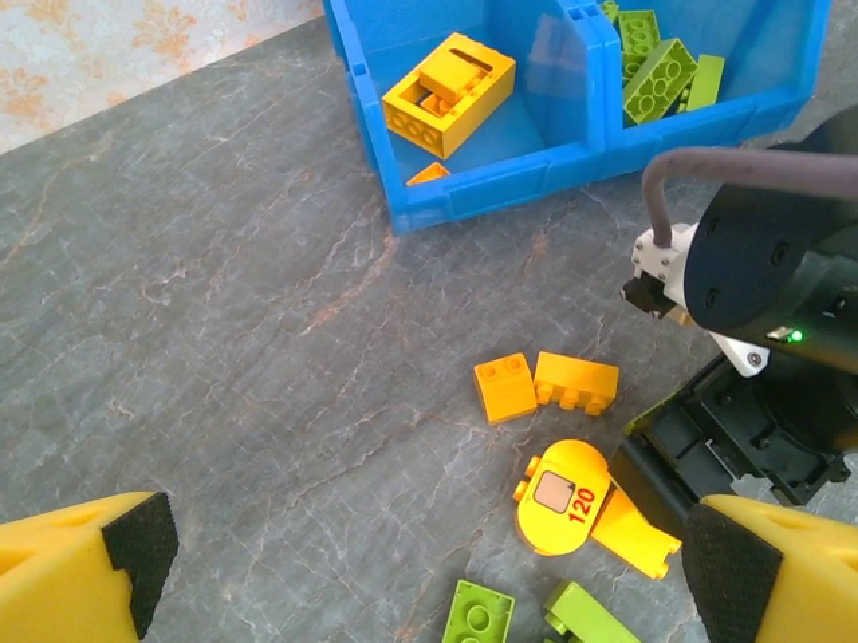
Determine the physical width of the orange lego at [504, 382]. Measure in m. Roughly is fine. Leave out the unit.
0.03
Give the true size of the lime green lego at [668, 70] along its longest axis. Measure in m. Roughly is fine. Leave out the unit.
0.06
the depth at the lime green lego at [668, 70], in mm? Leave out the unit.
408
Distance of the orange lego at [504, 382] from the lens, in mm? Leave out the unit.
320
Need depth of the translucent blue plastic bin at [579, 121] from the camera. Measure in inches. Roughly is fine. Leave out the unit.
14
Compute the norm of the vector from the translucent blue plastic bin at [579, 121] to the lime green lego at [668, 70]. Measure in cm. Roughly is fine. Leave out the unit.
12
